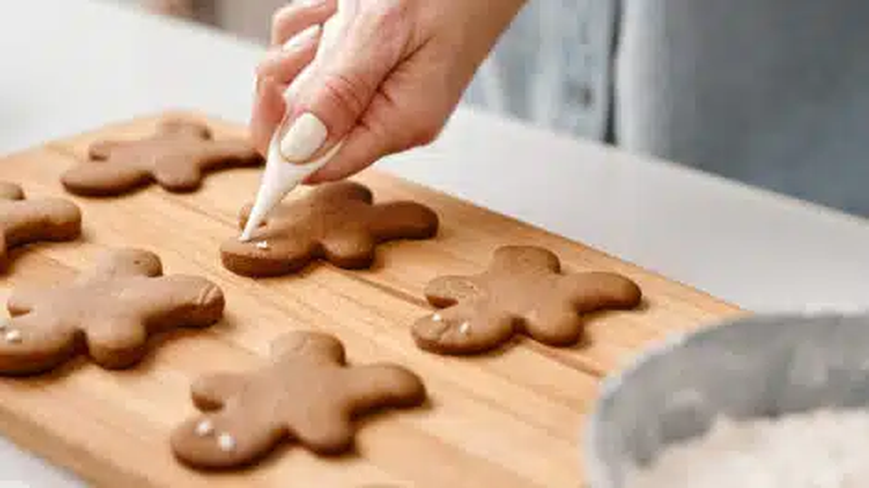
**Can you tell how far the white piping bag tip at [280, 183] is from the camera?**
Approximately 24.7in.

